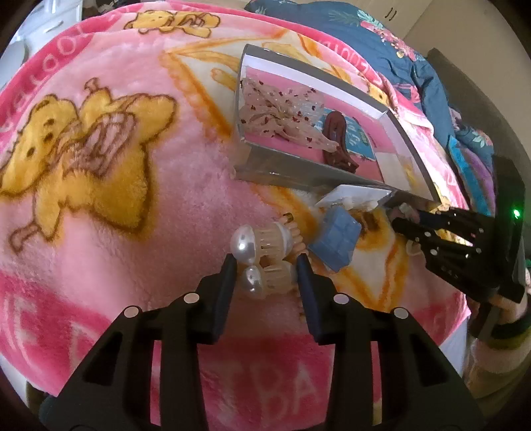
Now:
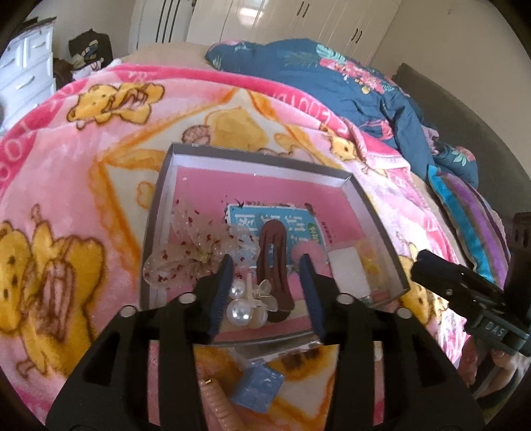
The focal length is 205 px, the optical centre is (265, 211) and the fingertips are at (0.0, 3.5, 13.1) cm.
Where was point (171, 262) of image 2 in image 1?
[259, 113]
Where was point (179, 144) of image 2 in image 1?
[252, 46]
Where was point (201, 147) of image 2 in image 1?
[270, 53]
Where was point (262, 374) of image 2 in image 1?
[344, 216]
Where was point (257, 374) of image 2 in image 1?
[339, 215]
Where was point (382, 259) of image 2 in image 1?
[415, 173]
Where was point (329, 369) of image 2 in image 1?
[387, 248]
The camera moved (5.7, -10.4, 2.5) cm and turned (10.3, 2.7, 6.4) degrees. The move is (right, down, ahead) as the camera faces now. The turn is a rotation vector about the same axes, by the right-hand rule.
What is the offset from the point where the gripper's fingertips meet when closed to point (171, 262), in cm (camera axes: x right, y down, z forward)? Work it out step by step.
In image 1: (259, 113)
Lens distortion: too large to triangulate
Depth ~ 14.6 cm
Right of the camera ~ -7.4 cm
Down from the camera ~ 4.1 cm
Offset = (right, down, depth) - fingertips = (-7.4, 4.1, 14.6) - (0.0, 3.5, 13.1) = (-7.4, 0.6, 1.5) cm
Is that point where the fingertips would close? no
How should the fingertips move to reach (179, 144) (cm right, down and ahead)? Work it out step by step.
In image 1: (252, 46)
Lens distortion: significant, but it mostly cancels in the depth
With the camera's turn undone = (252, 46) rotated by (-10.3, -2.7, -6.4) degrees = (230, 101)
Shift in x = 230 - 179 = 51 px
Pixels from centre = 230 - 265 = -35 px
Depth = (focal length * move right - pixels from centre * move ahead) / shift = (205 * 5.7 - (-35) * 2.5) / 51 = (1168.5 - (-87.5)) / 51 = 1256 / 51 = 24.6 cm
Right of the camera ~ -11.5 cm
Down from the camera ~ -9.0 cm
Offset = (right, down, depth) - fingertips = (-11.5, -9.0, 24.6) - (0.0, 3.5, 13.1) = (-11.5, -12.5, 11.5) cm
Is that point where the fingertips would close? no
